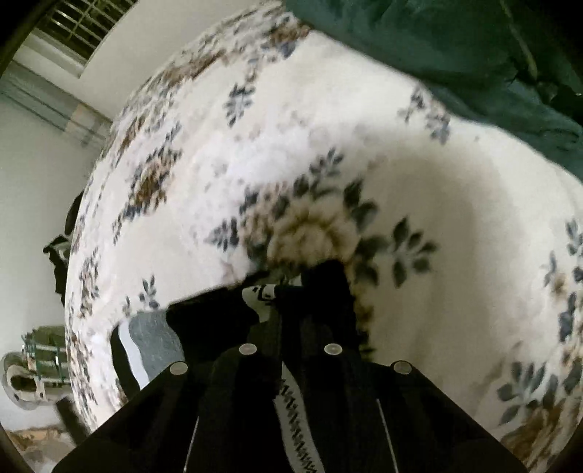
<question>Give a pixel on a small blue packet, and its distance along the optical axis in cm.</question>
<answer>I can't spot any small blue packet.</answer>
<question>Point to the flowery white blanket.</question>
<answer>(277, 153)</answer>
